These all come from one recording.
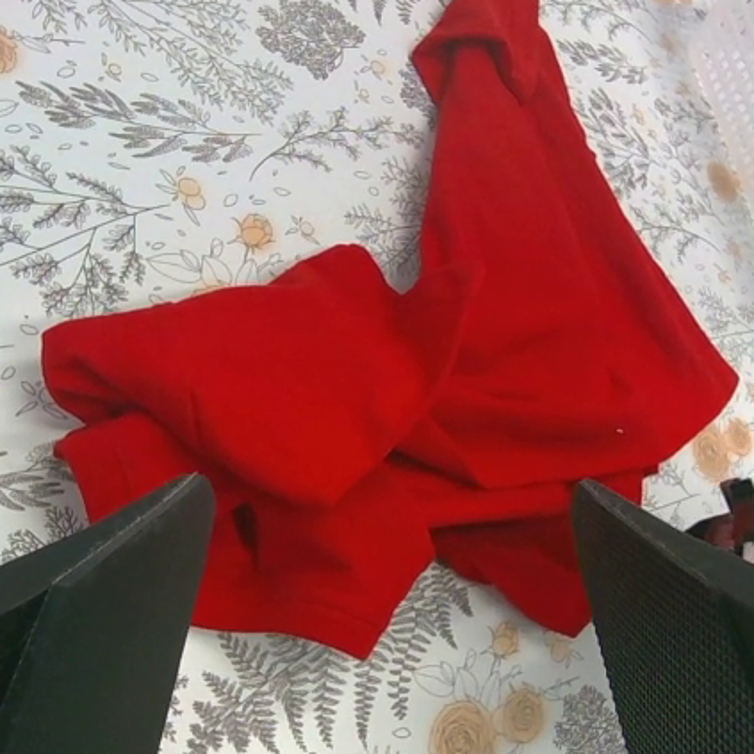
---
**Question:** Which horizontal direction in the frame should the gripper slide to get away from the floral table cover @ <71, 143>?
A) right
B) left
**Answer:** A

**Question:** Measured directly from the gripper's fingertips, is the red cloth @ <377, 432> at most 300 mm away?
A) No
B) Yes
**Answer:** B

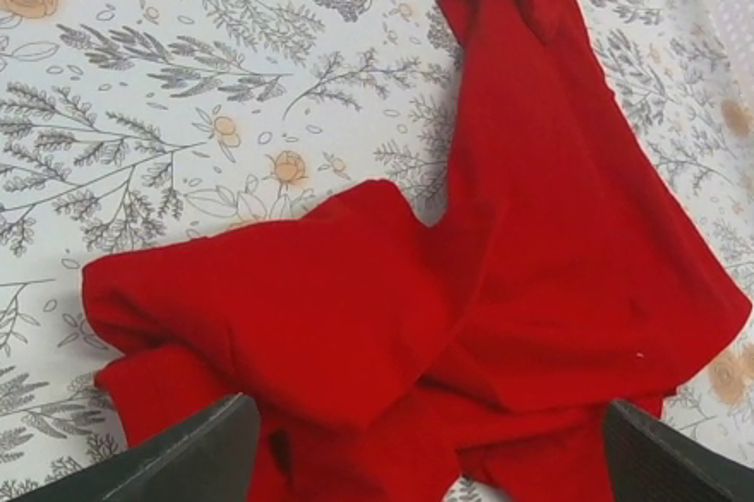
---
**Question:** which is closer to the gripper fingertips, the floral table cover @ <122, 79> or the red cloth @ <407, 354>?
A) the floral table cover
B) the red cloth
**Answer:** B

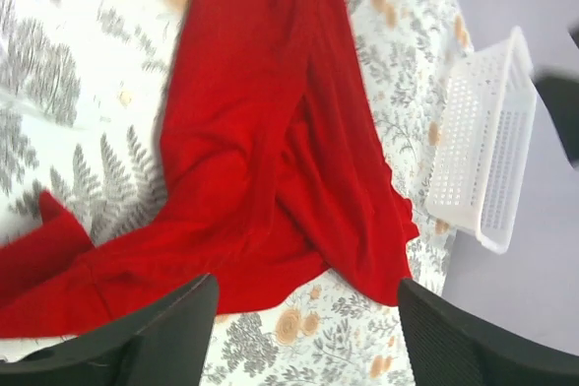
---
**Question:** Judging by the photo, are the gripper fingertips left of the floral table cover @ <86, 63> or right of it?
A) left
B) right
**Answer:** B

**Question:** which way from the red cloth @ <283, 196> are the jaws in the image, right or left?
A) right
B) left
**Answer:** A

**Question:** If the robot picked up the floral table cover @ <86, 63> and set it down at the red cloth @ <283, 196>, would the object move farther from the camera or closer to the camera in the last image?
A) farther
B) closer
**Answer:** A

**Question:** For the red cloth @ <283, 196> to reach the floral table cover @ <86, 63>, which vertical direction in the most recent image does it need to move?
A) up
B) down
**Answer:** A

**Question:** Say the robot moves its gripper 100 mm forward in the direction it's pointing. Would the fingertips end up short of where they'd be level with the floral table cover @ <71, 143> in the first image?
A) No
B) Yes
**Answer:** B

